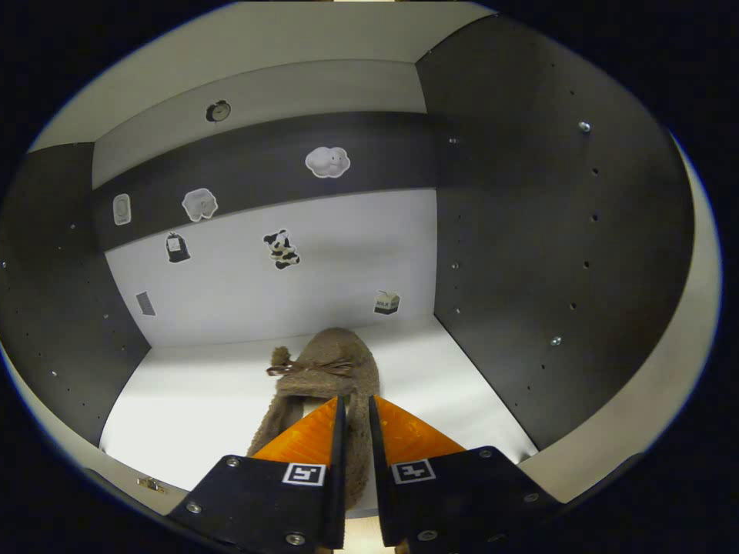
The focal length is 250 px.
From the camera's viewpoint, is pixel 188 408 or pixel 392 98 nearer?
pixel 188 408

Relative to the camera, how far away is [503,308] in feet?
0.677

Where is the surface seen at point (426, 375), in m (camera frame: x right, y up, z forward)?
(0.072, -0.135, 0.273)

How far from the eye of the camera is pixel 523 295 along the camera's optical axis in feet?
0.576

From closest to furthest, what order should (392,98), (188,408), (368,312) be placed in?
(188,408) < (392,98) < (368,312)

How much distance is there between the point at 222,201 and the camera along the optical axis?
0.263 metres

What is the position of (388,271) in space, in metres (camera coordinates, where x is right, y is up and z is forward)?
(0.027, 0.009, 0.354)

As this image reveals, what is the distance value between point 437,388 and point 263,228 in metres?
0.309

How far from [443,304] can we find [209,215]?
0.357 meters

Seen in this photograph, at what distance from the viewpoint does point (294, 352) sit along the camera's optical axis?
1.076 feet

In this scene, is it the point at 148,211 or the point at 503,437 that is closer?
the point at 503,437

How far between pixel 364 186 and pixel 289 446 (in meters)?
0.308

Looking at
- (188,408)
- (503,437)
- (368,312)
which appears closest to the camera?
(503,437)

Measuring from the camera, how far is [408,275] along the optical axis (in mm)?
363

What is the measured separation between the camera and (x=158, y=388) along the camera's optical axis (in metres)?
0.228

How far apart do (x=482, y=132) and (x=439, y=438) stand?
0.836 ft

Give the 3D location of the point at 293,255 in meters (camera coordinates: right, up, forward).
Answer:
(-0.100, 0.032, 0.316)

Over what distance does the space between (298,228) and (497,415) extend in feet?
1.129

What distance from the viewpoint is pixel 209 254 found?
287 mm

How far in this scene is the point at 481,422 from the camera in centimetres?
19.3

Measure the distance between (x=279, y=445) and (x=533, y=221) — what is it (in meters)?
0.221

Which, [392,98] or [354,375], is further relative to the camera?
[392,98]

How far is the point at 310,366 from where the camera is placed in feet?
0.628
